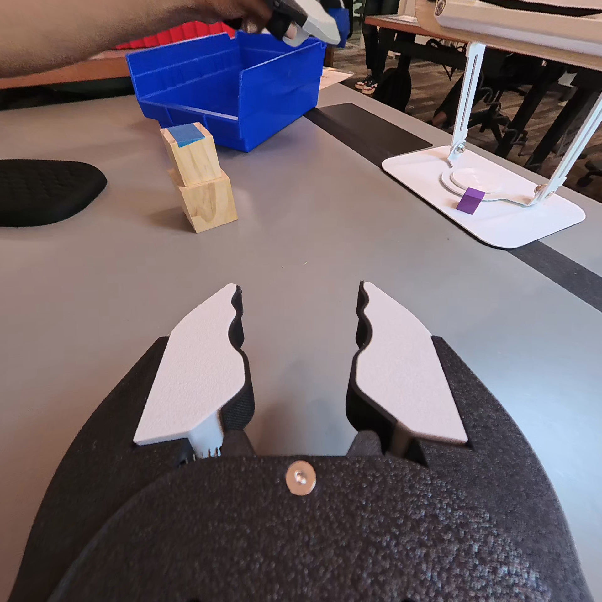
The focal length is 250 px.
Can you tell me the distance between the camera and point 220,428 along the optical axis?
6.7cm

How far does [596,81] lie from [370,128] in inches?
50.16

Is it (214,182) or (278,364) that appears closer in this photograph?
(278,364)

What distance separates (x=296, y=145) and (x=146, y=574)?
49.7 cm

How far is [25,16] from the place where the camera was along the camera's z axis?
266mm

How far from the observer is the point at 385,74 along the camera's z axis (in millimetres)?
2061

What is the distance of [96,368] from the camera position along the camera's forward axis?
18.9 cm

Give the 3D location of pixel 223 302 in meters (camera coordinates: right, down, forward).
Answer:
(-0.033, 0.001, 0.108)

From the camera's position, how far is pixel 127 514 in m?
0.045

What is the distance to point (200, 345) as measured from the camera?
0.086m

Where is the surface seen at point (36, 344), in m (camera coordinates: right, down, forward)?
(-0.209, 0.034, 0.200)

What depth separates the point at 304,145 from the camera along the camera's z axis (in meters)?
0.430

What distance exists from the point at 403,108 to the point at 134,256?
2715mm

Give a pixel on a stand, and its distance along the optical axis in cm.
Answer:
(521, 228), 29.1 cm

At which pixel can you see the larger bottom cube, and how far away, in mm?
(208, 203), 269 mm

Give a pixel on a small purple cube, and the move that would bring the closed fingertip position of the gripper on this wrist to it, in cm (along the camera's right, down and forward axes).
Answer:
(470, 201), offset (20.1, -10.9, 15.4)

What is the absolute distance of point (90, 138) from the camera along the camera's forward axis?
44.0 cm

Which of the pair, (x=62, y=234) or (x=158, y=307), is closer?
(x=158, y=307)

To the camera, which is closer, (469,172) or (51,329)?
(51,329)

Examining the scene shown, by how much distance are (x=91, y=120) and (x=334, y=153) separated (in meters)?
0.478

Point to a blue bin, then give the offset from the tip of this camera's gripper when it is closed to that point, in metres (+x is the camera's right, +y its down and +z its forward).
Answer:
(260, 88), offset (-0.058, -0.301, 0.223)
